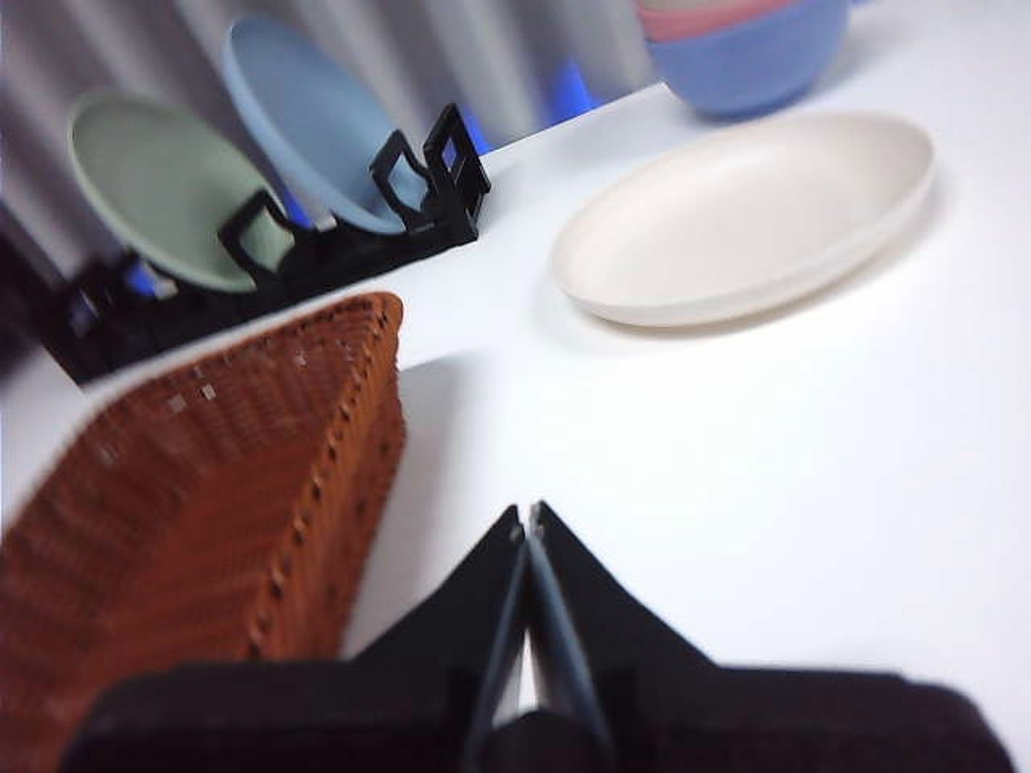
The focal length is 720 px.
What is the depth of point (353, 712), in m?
0.054
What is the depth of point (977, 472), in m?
0.232
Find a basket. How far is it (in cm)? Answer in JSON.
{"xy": [195, 516], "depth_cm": 39.2}
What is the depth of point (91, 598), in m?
0.348
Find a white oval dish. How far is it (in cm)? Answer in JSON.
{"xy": [751, 211], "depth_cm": 41.7}
